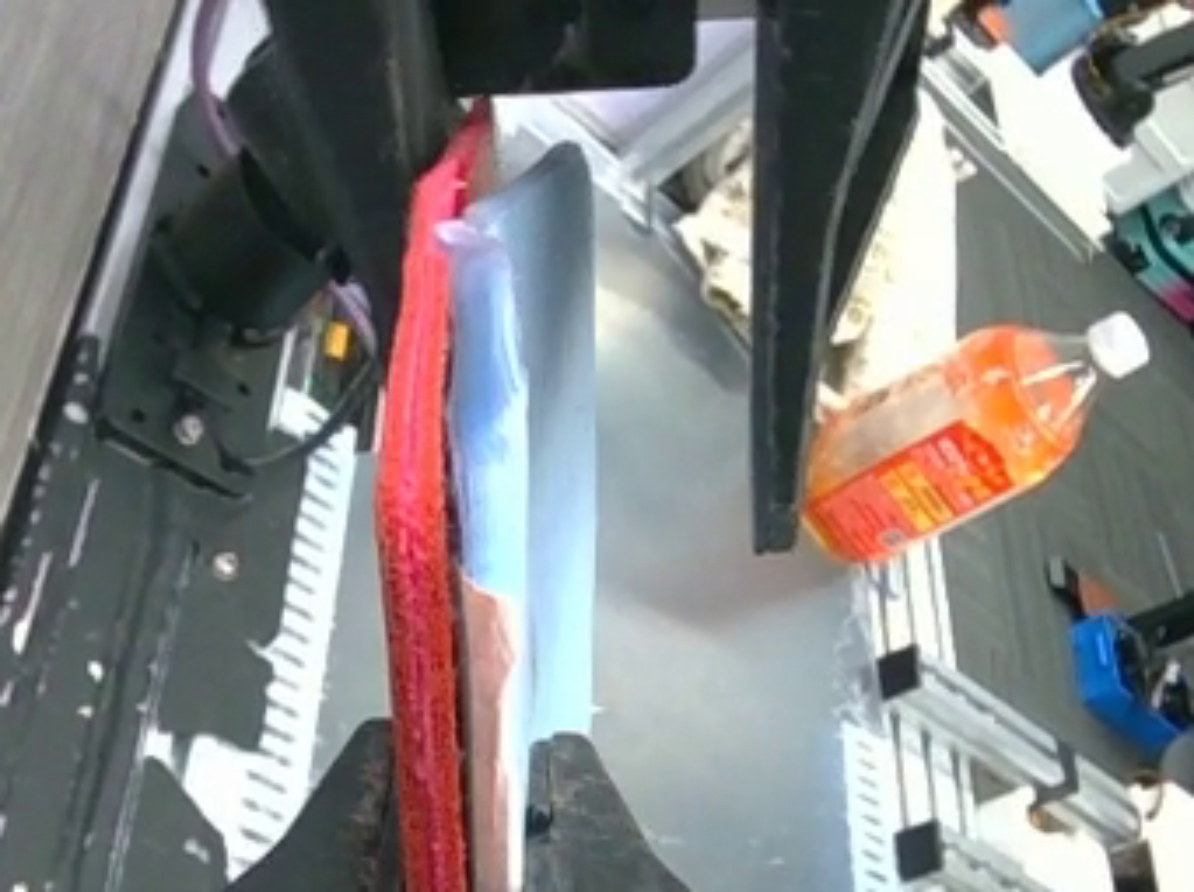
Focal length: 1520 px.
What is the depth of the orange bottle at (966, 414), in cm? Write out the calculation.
Actual span ≈ 8.4 cm
Edge pixels: (936, 362), (1013, 495)
Apparent span = √((1013 − 936)² + (495 − 362)²) = 154 px
Depth = focal length × actual span / apparent span = 1520 × 8.4 / 154 = 82.9 cm
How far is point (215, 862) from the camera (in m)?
0.52
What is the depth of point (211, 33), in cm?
69.1
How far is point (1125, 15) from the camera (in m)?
1.33
